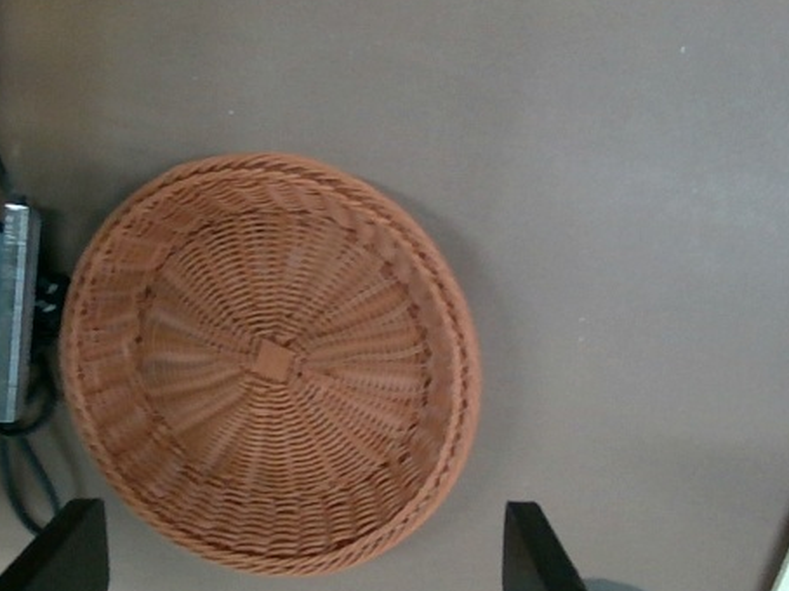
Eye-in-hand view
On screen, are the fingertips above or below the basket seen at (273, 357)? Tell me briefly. In the frame, the fingertips are below the basket seen at (273, 357).
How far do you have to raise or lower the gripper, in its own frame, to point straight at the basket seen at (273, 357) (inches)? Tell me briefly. Move 1.9 inches down.
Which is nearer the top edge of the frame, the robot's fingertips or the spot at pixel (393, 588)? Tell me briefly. The robot's fingertips are nearer the top of the frame than the spot at pixel (393, 588).
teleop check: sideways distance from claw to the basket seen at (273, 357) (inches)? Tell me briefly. I'd say 1.9 inches left.
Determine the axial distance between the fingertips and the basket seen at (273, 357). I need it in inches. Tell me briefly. Approx. 12.5 inches.
